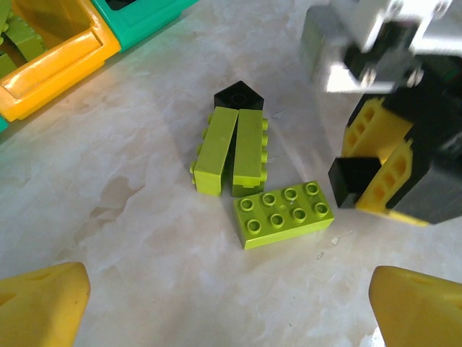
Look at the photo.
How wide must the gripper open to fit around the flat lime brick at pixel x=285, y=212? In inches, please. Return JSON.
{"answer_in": 1.3}
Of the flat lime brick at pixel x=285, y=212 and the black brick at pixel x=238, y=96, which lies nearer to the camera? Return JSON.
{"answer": "flat lime brick"}
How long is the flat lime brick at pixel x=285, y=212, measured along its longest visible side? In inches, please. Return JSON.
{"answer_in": 2.5}
